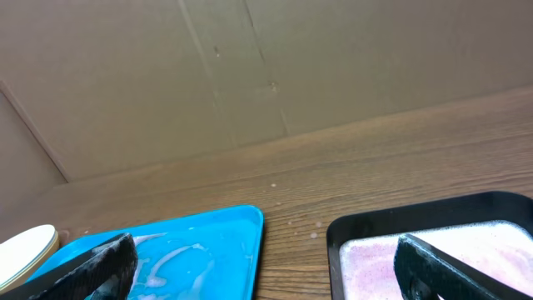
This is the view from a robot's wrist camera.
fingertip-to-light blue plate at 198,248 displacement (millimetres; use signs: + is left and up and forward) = [97, -225, 225]
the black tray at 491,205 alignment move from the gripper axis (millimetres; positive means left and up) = [-224, -90]
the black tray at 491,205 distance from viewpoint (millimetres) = 265
